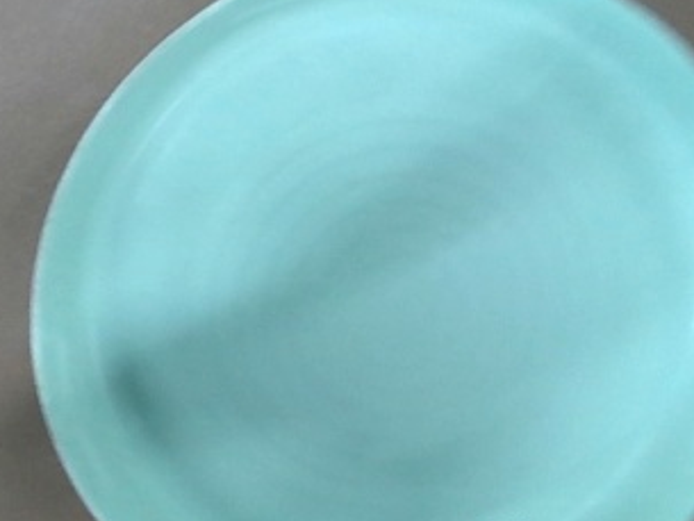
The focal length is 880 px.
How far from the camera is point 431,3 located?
0.695 feet

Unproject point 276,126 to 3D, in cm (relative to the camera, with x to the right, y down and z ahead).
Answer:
(-1.8, -3.3, 21.6)

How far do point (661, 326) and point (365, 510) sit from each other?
0.313ft

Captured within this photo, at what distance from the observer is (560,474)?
0.253m

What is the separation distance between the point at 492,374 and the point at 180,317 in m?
0.085

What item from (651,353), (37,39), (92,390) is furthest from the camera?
(651,353)

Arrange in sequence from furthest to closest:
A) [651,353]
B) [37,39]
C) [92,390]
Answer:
[651,353]
[92,390]
[37,39]

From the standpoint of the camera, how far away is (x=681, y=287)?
0.795 ft

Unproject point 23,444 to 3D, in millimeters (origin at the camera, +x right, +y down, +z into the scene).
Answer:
(-87, 50, 234)

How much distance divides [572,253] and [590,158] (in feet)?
0.084

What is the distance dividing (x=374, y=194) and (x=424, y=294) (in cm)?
3.0

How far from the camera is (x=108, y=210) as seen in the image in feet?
0.703

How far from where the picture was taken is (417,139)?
22.3cm

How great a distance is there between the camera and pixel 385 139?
0.221 m

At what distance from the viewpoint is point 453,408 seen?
24.5cm

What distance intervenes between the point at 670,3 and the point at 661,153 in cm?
3.8

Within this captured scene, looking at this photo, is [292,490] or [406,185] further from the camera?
[292,490]

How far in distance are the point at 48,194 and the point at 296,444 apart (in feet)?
0.311

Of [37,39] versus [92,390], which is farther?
[92,390]

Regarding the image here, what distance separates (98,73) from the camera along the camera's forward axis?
0.686 feet

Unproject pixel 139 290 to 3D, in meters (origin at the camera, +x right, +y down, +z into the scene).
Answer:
(-0.053, 0.007, 0.222)

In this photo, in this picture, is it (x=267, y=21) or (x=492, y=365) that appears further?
(x=492, y=365)

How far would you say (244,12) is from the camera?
0.203m
